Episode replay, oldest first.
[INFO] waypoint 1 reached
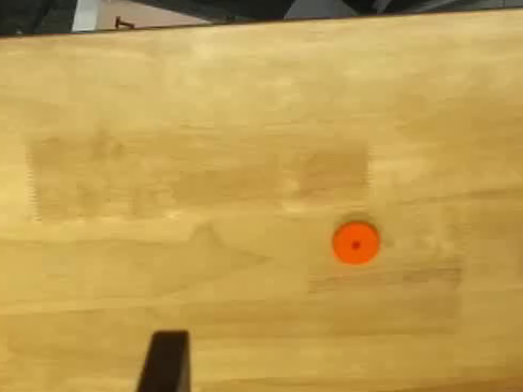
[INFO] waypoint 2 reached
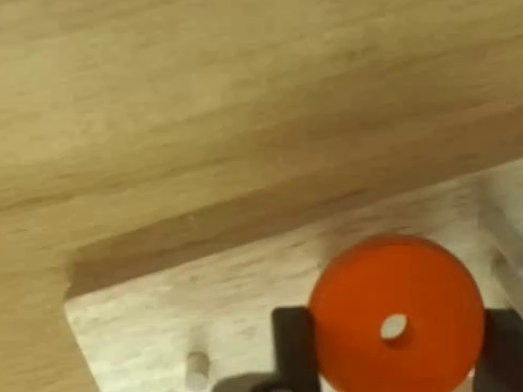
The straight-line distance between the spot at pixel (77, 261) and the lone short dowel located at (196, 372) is 4 cm.
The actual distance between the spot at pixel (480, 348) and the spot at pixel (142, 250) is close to 9 cm.
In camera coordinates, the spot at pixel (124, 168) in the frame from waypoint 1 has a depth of 63 cm.
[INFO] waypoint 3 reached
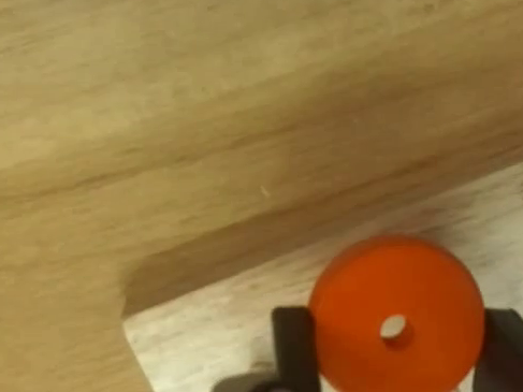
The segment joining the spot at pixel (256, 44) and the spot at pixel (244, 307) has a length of 6 cm.
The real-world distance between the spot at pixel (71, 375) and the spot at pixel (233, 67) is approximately 9 cm.
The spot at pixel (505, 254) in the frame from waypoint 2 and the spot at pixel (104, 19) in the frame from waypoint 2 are 11 cm apart.
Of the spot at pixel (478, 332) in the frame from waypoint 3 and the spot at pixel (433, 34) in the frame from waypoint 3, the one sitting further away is the spot at pixel (433, 34) in the frame from waypoint 3.
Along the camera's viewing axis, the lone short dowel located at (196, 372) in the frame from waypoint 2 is 20 cm out.
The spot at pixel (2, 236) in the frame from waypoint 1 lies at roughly 65 cm from the camera.
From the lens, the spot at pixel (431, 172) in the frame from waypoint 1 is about 64 cm away.
